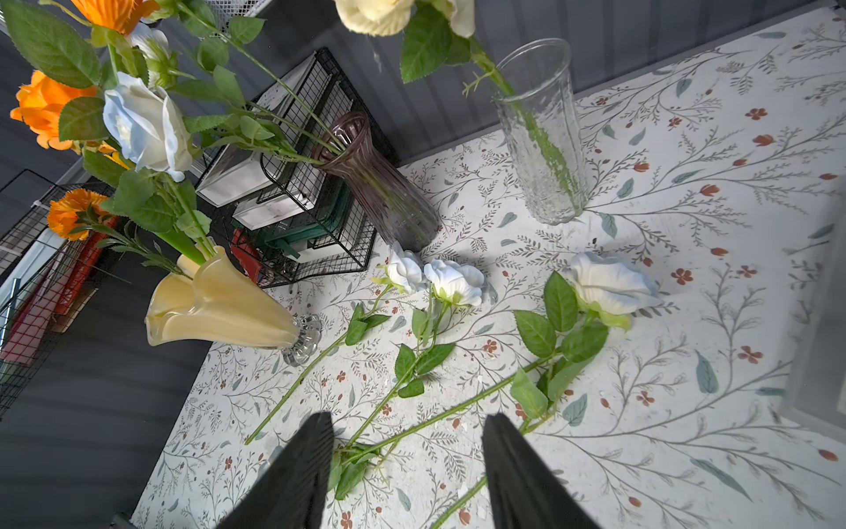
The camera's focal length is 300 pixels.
Operator: How far does the TCP still need to travel forward to reach the level of the green flower stem at (389, 287), in centimetres? Roughly is fine. Format: JSON
Robot: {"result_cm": 35}
Operator: I want to know the distance between the gripper fingertips and the large bluish-white rose at (142, 116). Use centimetres. Roughly is fine. Format: JSON
Robot: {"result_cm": 32}
Operator: Is the green flower stem at (389, 287) left or right of the robot hand? Format: JSON
Robot: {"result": "left"}
